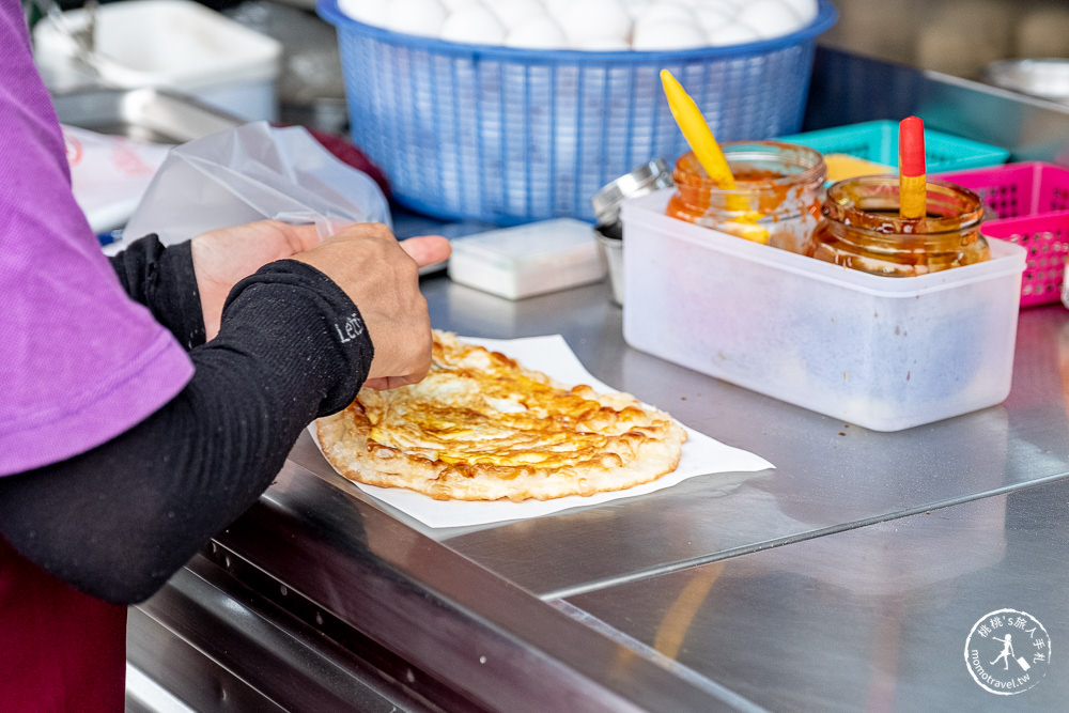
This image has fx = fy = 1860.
how long is the small metal container @ (612,213) -> Around 0.1 m, longest side.
I need to know which is nearer the camera, the small metal container @ (612,213) or the plastic storage container @ (821,323). -> Looks like the plastic storage container.
Measure the straight-line distance from the blue plastic basket @ (887,145) to the small metal container @ (612,213). -> Around 0.3 m.
